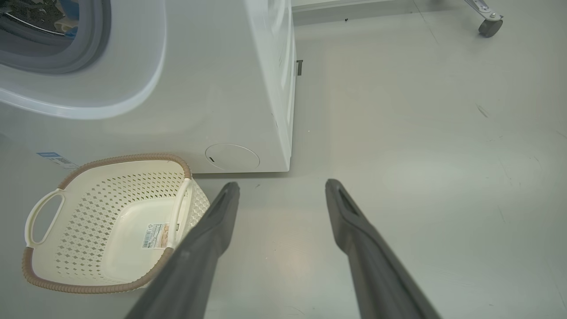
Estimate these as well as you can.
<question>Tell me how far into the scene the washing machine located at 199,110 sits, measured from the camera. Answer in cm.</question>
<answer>32.9 centimeters</answer>
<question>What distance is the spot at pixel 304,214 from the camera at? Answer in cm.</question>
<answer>44.5 centimeters</answer>
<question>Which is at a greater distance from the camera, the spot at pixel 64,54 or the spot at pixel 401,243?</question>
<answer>The spot at pixel 401,243</answer>
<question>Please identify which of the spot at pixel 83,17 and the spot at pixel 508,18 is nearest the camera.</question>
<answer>The spot at pixel 83,17</answer>
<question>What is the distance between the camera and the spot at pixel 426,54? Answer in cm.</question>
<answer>65.6 centimeters</answer>
